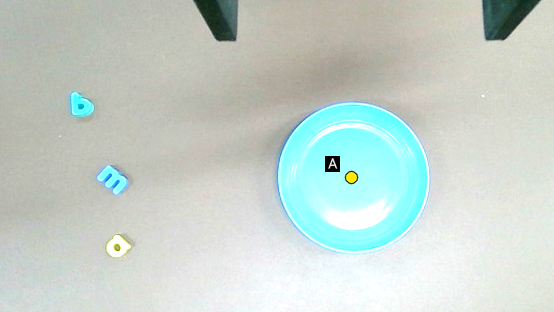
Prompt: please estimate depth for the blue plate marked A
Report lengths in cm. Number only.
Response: 56.4

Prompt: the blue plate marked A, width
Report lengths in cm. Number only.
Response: 19.8

